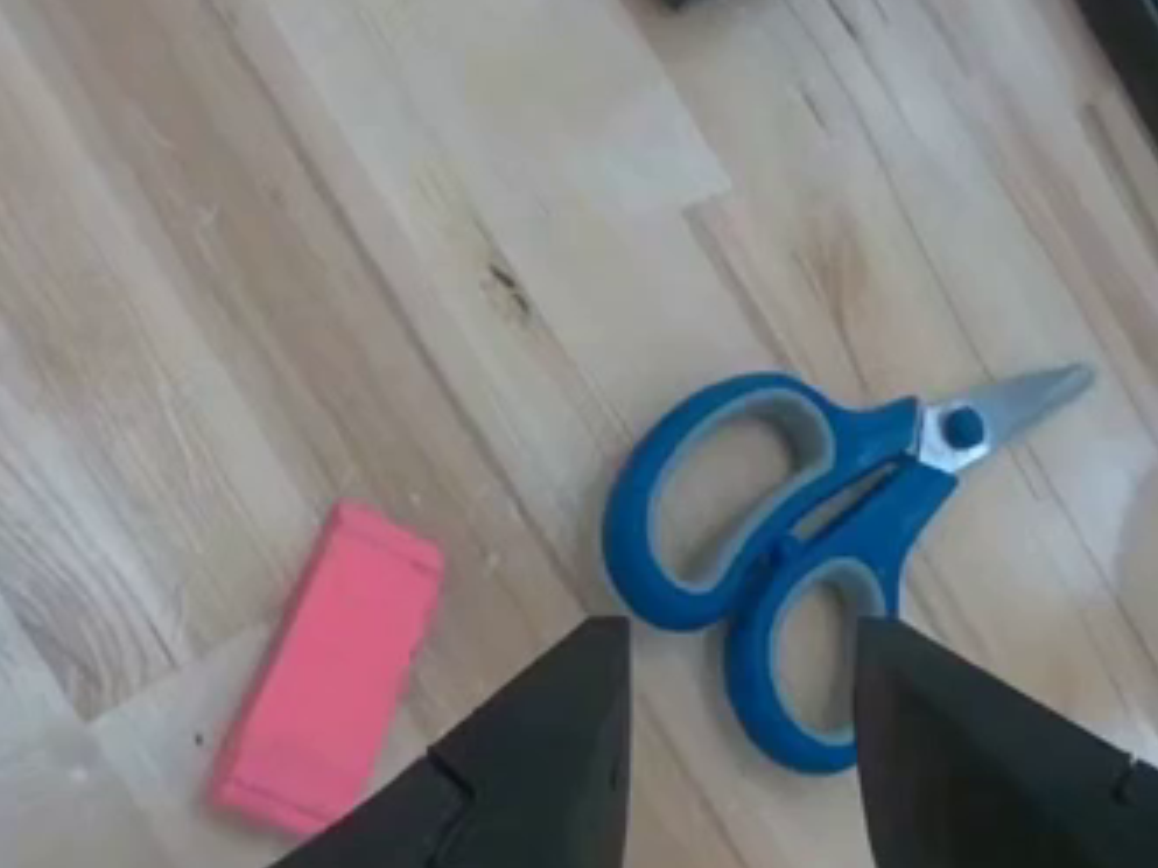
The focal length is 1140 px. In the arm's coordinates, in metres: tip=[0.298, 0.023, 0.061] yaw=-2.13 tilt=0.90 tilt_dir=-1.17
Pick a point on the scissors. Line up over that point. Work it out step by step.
Scissors: pixel (907, 442)
Going straight down, the gripper lands at: (403, 726)
Error right in the picture: about 0.118 m
Error up in the picture: about 0.070 m
Picture right, in the arm's axes = (cos(yaw), sin(yaw)) = (cos(-2.13), sin(-2.13)) = (-0.531, -0.848)
Picture up, in the arm's axes = (-sin(yaw), cos(yaw)) = (0.848, -0.531)
Move = error right * picture right + error up * picture up = 0.118 * (-0.531, -0.848) + 0.070 * (0.848, -0.531) = (-0.003, -0.137) m
Goal = tip + move = (0.298, 0.023) + (-0.003, -0.137) = (0.295, -0.114) m
Distance to move = sqrt((-0.003)^2 + (-0.137)^2) = 0.137 m
Already lined up (within 0.02 m)? 0.137 >= 0.02, so no
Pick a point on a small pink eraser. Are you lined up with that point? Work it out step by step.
Small pink eraser: pixel (302, 747)
Going straight down, the gripper lands at: (403, 726)
Error right in the picture: about -0.015 m
Error up in the picture: about -0.004 m
Picture right, in the arm's axes = (cos(yaw), sin(yaw)) = (cos(-2.13), sin(-2.13)) = (-0.531, -0.848)
Picture up, in the arm's axes = (-sin(yaw), cos(yaw)) = (0.848, -0.531)
Move = error right * picture right + error up * picture up = -0.015 * (-0.531, -0.848) + (-0.004) * (0.848, -0.531) = (0.005, 0.015) m
Goal = tip + move = (0.298, 0.023) + (0.005, 0.015) = (0.303, 0.038) m
Distance to move = sqrt(0.005^2 + 0.015^2) = 0.016 m
Lined up (within 0.02 m)? 0.016 < 0.02, so yes
